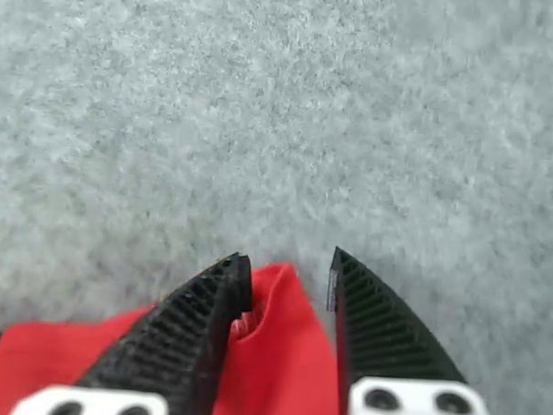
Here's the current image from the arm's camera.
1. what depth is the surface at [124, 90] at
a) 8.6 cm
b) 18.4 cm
b)
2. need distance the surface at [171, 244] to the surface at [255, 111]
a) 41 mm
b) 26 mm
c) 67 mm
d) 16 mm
c)
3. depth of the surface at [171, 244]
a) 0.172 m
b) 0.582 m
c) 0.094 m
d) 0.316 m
a)
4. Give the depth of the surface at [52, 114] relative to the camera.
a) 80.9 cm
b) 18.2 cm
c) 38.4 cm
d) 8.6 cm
b)
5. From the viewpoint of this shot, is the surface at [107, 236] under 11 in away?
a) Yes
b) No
a)
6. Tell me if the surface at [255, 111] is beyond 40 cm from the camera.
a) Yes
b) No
b)
